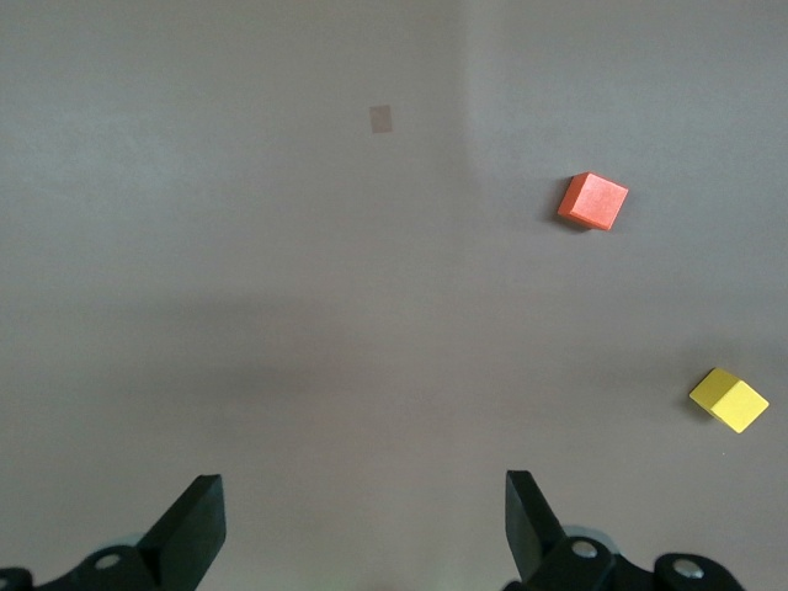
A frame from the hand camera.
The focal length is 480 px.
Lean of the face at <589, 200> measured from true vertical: 88 degrees
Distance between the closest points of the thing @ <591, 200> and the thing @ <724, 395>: 23.8 centimeters
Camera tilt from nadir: 10 degrees
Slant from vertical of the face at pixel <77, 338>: 90 degrees
